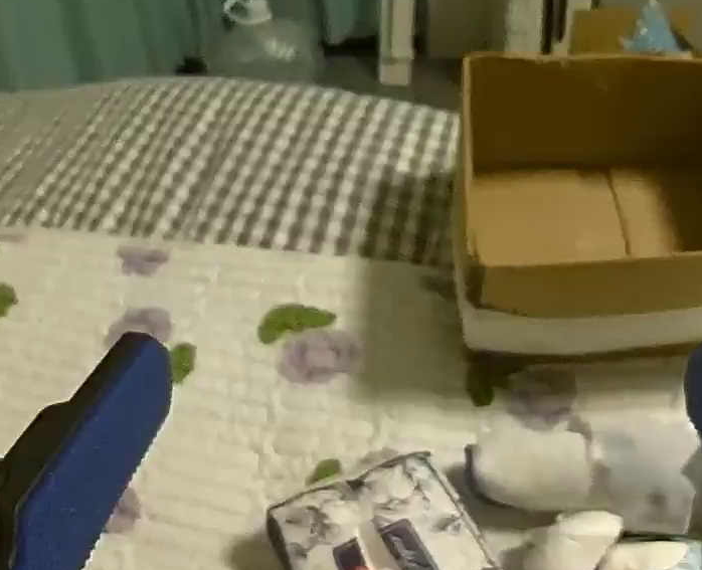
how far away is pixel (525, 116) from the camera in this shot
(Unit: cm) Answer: 44.8 cm
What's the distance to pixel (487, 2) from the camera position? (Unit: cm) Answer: 204.5 cm
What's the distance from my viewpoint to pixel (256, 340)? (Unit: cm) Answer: 41.4 cm
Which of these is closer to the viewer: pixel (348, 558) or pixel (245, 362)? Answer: pixel (348, 558)
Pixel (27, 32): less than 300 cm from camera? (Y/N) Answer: Y
